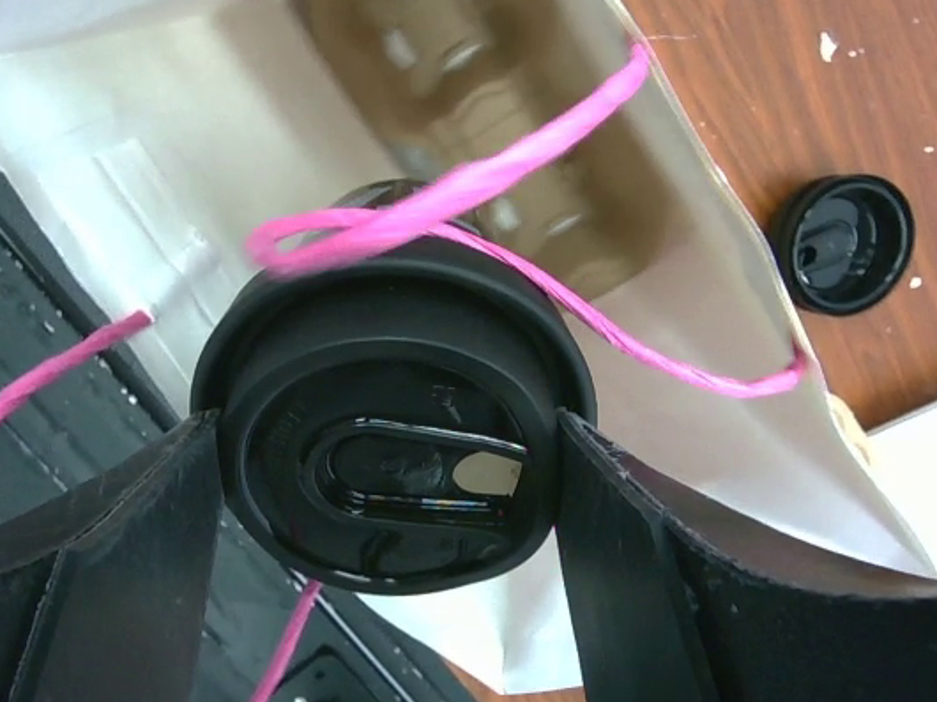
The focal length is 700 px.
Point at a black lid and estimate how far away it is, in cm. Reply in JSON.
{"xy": [842, 239], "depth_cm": 44.9}
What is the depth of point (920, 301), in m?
0.503
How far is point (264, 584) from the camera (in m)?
0.432
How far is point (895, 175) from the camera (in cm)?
47.4
